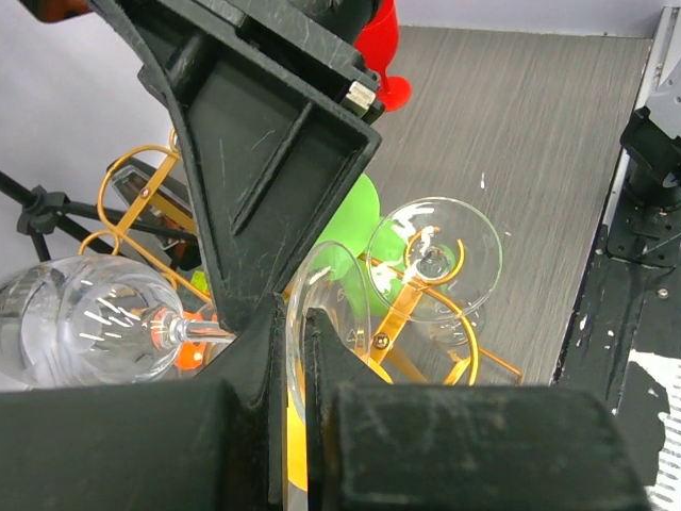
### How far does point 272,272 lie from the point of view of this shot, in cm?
15.2 cm.

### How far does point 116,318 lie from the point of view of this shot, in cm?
18.2 cm.

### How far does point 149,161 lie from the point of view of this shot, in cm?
84.2 cm.

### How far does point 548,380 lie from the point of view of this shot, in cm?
53.3 cm.

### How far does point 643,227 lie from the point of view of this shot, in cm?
56.8 cm.

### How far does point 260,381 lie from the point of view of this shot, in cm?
8.1 cm.

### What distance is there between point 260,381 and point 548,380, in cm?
52.9 cm.

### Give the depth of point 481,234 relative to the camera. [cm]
25.9 cm.

